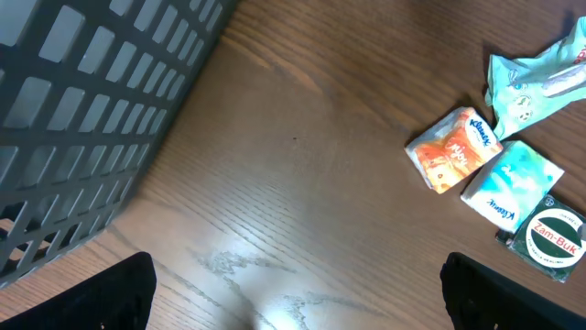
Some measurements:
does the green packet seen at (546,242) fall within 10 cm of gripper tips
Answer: No
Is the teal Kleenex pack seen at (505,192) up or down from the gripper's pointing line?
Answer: Down
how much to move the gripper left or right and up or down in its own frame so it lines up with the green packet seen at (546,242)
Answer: Right: 23.7 cm; down: 11.4 cm
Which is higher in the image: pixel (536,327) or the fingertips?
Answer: The fingertips
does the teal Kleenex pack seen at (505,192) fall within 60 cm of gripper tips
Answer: Yes
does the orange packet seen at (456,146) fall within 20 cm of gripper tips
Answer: No
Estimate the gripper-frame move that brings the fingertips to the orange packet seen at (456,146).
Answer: Right: 14.8 cm; down: 3.1 cm; forward: 18.1 cm
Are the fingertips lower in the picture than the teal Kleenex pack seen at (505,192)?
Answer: Yes
